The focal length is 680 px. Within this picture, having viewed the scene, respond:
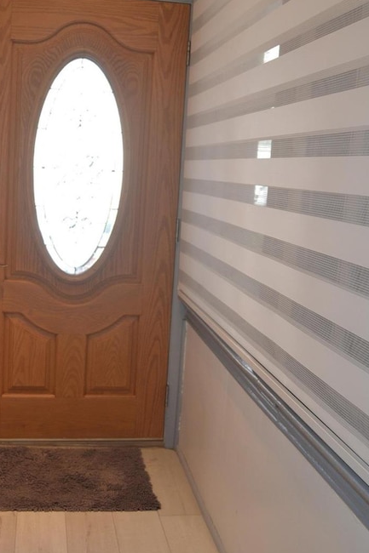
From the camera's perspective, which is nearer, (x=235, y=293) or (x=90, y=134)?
(x=235, y=293)

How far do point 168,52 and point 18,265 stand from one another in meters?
1.26

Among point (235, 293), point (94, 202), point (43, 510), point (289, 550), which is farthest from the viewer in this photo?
point (94, 202)

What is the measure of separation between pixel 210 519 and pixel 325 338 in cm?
141

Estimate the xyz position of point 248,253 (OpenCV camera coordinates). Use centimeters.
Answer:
(21, -7, 221)

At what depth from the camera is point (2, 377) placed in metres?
3.33

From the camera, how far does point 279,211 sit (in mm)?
1933

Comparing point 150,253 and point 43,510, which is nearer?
point 43,510

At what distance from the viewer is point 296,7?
185 centimetres

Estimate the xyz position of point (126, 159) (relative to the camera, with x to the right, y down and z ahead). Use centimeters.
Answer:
(-28, -57, 328)

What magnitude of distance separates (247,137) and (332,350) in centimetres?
95

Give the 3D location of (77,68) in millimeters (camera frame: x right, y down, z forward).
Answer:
(-512, -994, 3185)

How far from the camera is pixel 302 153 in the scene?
179 cm

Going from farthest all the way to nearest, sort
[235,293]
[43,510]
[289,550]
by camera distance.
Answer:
[43,510]
[235,293]
[289,550]

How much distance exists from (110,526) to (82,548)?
20 centimetres

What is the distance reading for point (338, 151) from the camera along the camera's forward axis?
1.57 meters

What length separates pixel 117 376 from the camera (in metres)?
3.46

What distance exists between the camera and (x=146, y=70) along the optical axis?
3244 millimetres

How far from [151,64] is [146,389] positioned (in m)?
1.62

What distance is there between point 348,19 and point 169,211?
190cm

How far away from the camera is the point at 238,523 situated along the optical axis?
93.8 inches

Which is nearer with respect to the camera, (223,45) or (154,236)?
(223,45)

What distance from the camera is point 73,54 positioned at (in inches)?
125
